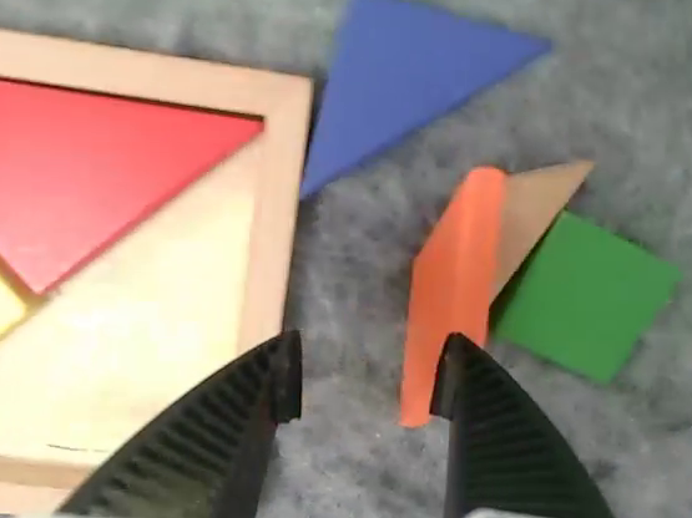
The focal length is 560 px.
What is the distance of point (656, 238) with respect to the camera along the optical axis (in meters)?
0.150

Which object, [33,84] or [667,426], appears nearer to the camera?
[33,84]

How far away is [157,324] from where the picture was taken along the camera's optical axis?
14.2cm

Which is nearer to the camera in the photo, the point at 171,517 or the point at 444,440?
the point at 171,517

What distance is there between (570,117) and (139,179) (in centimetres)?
10.5

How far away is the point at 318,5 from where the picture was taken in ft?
0.430

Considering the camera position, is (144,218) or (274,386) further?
(144,218)

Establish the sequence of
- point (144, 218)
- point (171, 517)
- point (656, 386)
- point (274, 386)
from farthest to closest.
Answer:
point (656, 386)
point (144, 218)
point (274, 386)
point (171, 517)

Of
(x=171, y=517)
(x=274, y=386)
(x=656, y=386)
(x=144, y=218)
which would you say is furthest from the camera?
(x=656, y=386)

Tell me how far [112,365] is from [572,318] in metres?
0.117

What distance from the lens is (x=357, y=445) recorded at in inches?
6.20

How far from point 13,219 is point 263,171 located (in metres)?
0.059

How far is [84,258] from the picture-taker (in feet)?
0.431

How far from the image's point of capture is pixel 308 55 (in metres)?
0.133

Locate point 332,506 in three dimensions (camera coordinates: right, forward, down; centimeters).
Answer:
(-0.4, 16.1, 7.0)

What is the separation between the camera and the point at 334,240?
144mm

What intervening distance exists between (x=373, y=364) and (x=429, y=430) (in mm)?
25

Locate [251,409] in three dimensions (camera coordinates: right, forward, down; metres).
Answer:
(-0.017, 0.100, 0.026)

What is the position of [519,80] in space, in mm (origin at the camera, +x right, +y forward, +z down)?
(42, 139, -43)

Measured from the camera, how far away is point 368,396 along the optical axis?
0.506ft

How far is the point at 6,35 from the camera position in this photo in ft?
0.398

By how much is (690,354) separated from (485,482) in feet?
0.334
